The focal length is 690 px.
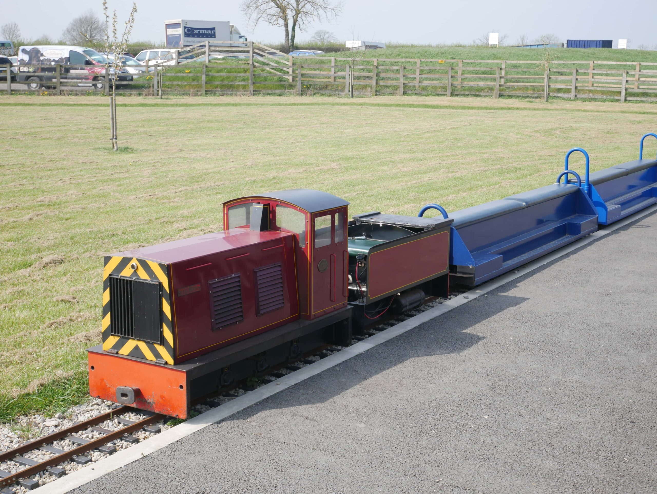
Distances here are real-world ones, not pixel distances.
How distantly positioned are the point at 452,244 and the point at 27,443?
6209mm

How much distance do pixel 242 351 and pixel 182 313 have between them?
2.29 feet

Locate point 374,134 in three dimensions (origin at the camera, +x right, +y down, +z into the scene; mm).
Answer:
(1729, -4191, 25906)

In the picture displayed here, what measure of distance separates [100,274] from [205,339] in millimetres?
4526

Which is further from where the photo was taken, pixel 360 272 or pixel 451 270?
pixel 451 270

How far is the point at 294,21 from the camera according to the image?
223ft

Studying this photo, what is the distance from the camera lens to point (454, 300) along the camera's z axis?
9.49 m

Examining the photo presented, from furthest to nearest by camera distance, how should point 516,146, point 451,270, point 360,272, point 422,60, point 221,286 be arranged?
point 422,60 > point 516,146 > point 451,270 > point 360,272 > point 221,286

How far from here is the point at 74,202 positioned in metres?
14.8

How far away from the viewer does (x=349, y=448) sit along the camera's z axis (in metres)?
5.44

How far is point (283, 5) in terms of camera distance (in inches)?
2635

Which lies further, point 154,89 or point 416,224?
point 154,89

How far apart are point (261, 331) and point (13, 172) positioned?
43.8 ft

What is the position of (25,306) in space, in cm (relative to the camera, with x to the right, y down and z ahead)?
(-380, 74, 870)

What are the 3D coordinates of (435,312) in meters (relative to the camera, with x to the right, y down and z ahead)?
(1.37, 0.85, 8.92)

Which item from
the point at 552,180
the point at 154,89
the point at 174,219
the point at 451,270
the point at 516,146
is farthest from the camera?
the point at 154,89

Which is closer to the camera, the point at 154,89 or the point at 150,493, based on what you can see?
the point at 150,493

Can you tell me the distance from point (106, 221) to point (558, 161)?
14152 mm

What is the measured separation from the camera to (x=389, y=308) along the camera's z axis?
347 inches

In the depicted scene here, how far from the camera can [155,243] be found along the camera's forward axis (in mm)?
11516

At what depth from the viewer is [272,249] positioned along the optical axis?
6789 millimetres

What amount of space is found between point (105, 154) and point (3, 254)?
10.4 meters

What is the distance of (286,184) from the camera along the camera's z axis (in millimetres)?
17000
